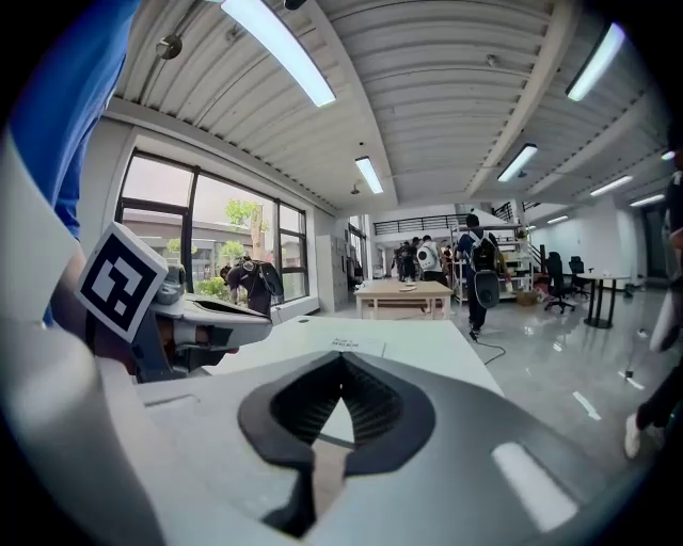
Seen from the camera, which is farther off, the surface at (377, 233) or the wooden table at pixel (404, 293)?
surface at (377, 233)

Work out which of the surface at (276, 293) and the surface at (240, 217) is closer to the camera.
surface at (276, 293)

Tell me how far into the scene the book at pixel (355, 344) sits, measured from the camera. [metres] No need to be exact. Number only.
0.5

